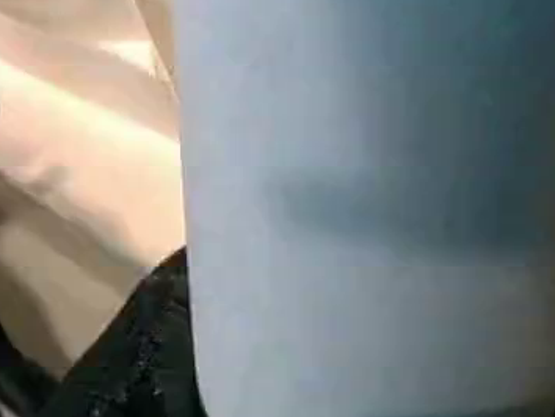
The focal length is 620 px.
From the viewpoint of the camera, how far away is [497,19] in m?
0.041

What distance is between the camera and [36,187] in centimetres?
35.2

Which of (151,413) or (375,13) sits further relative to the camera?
(151,413)

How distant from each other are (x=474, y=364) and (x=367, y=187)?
19 millimetres

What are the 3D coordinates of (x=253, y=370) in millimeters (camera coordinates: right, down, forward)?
(-2, 16, 59)

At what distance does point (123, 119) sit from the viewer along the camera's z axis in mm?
380

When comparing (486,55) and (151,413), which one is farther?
(151,413)

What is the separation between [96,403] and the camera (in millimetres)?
63

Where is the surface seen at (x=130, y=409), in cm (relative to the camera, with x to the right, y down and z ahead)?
(-1.5, 2.0, 6.2)

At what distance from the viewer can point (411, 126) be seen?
0.045 meters

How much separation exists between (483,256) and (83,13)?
40.2 centimetres

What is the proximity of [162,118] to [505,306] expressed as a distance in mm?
320

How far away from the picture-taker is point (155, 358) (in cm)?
6.8

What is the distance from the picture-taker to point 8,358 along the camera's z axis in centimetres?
19.3

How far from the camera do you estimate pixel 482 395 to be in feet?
0.182

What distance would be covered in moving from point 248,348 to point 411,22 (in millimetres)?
33

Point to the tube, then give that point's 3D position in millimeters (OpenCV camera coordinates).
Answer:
(425, 187), at (11, -2, 47)
